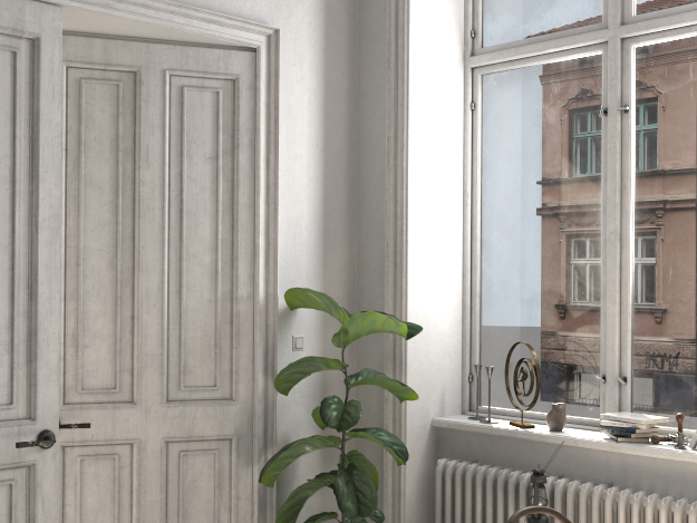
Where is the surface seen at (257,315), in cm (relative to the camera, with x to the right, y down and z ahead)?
(-45, 26, 487)

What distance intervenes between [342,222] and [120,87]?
4.56 feet

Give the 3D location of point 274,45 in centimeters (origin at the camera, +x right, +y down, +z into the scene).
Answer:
(-37, -108, 495)

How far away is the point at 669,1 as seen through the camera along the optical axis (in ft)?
15.6

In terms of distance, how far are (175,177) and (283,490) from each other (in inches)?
65.6

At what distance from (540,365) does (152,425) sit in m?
2.01

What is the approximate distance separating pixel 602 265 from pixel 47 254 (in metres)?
2.64

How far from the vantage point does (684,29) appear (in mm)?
4677

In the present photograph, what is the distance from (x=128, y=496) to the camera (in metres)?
4.64

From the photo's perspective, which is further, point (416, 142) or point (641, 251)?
point (416, 142)

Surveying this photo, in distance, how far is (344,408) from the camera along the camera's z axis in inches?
183

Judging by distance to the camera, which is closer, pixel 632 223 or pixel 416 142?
pixel 632 223

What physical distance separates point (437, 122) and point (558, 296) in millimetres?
1116

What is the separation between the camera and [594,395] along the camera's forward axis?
16.3 ft

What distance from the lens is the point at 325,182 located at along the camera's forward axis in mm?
5236

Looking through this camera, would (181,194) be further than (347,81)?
No

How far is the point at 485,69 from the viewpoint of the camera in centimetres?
544

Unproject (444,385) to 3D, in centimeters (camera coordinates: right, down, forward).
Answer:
(51, 67, 535)

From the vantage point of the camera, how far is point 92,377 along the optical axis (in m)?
4.58

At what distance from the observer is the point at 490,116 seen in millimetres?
5438

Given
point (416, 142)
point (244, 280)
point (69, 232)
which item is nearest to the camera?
point (69, 232)

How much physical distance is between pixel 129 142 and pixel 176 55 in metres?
0.48

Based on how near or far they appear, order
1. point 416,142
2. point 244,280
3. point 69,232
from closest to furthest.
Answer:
point 69,232
point 244,280
point 416,142
